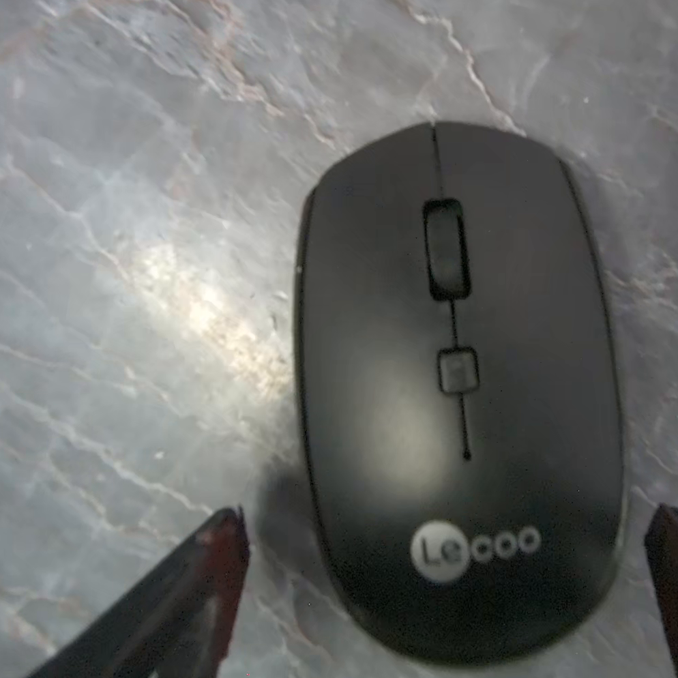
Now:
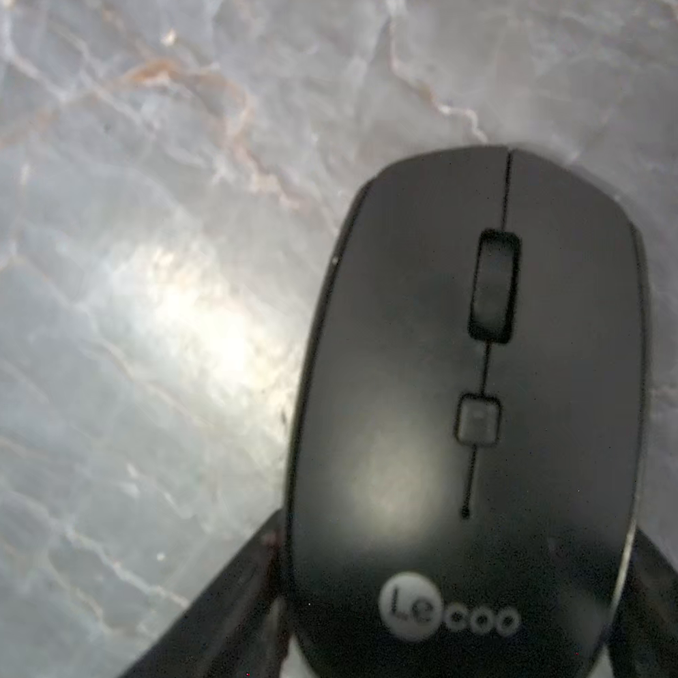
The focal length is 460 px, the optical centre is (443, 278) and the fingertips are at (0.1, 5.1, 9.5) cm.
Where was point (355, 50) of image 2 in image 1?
out of view
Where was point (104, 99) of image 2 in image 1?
[94, 14]
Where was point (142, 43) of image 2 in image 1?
out of view
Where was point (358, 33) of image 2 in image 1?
out of view
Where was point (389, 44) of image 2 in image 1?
out of view
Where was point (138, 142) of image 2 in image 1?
[127, 55]
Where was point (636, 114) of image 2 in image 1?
[602, 21]
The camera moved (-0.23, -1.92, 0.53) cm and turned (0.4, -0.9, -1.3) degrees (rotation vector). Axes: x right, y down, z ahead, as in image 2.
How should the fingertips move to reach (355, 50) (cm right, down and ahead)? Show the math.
Match in image 1: out of view, so can't triangulate
Depth ≈ 9.4 cm
Right of the camera ≈ -1.8 cm
Down from the camera ≈ -4.3 cm
From the fingertips = (right, down, depth) - fingertips = (-1.8, -4.3, 9.4) - (0.1, 5.1, 9.5) = (-1.9, -9.4, -0.1) cm
Between the fingers? no
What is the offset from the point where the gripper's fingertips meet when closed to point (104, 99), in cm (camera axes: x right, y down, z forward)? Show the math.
Match in image 1: (94, 14)
Lens distortion: small
With the camera's turn undone = (94, 14) rotated by (-0.4, 0.9, 1.3) degrees = (113, 14)
Shift in y = 14 - 99 = -85 px
Pixels from centre = 14 - 278 = -264 px
Depth = (focal length · move down - pixels from centre · move ahead) / shift = (460 · (-1.92) - (-264) · 0.53) / (-85) = (-883.2 - (-139.92)) / (-85) = -743.28 / (-85) = 8.7 cm
Right of the camera ≈ -6.5 cm
Down from the camera ≈ -3.2 cm
From the fingertips = (right, down, depth) - fingertips = (-6.5, -3.2, 8.7) - (0.1, 5.1, 9.5) = (-6.6, -8.3, -0.8) cm
Between the fingers? no
